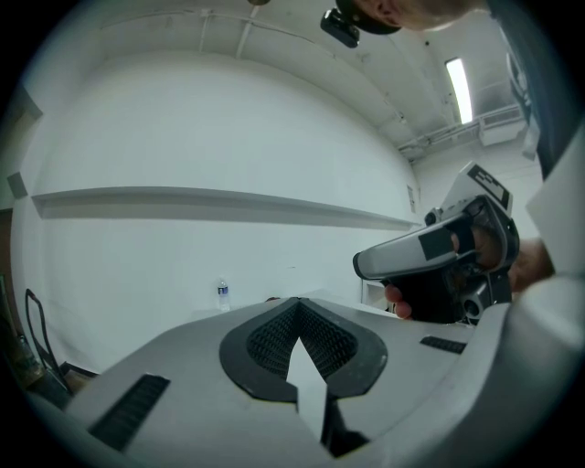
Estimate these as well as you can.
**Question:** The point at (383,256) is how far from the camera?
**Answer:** 9.3 centimetres

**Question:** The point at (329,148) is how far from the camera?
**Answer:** 100.7 centimetres

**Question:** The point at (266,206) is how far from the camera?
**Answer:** 86.8 centimetres

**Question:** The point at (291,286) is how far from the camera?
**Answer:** 93.4 centimetres

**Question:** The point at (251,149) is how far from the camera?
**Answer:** 68.8 centimetres

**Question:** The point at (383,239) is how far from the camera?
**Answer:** 159.1 centimetres

